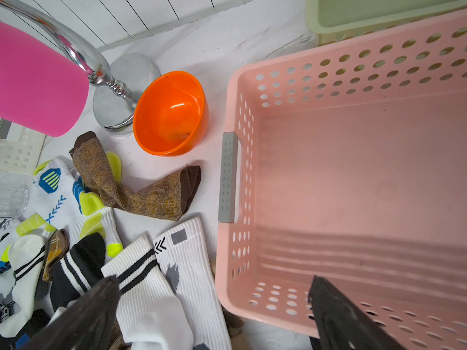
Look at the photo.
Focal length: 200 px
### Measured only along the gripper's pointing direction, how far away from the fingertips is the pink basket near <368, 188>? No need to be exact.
12 cm.

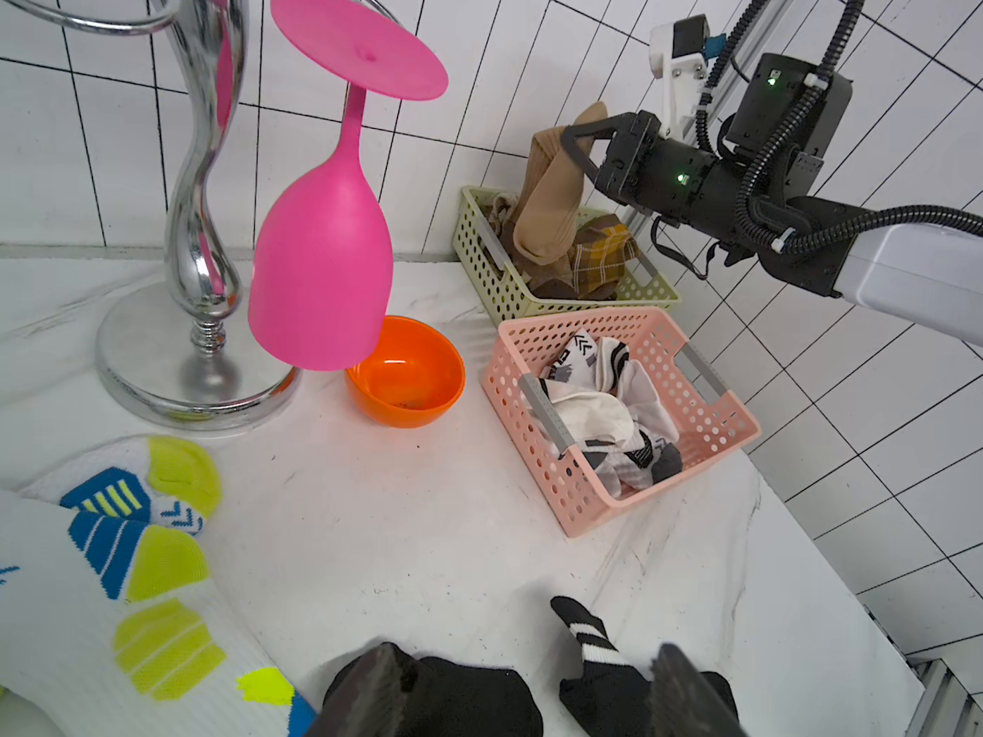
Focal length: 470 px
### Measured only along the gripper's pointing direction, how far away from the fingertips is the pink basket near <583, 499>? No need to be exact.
28 cm.

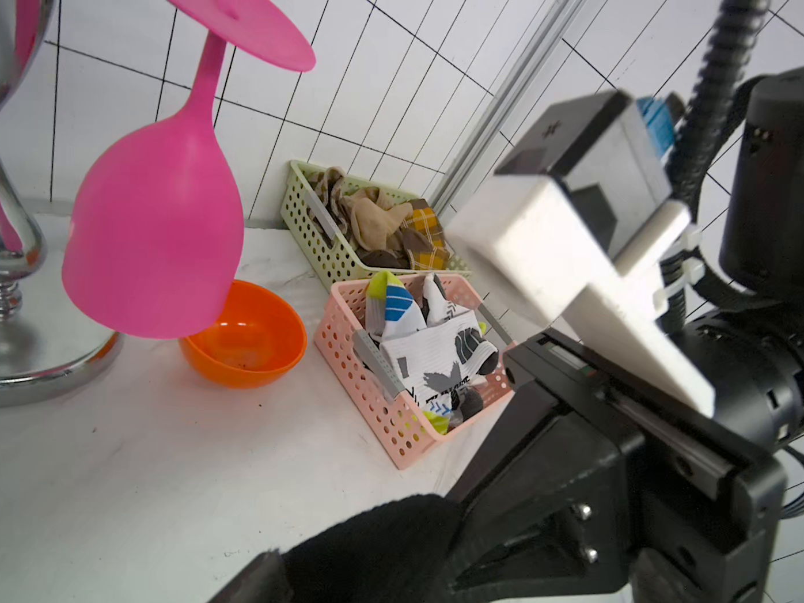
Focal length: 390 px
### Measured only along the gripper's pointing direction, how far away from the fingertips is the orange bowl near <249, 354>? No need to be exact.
29 cm.

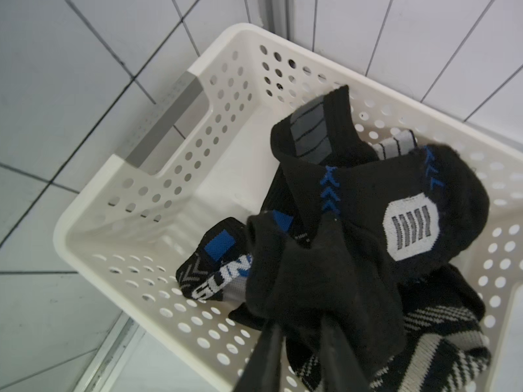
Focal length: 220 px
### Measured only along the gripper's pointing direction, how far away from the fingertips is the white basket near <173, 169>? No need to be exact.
12 cm.

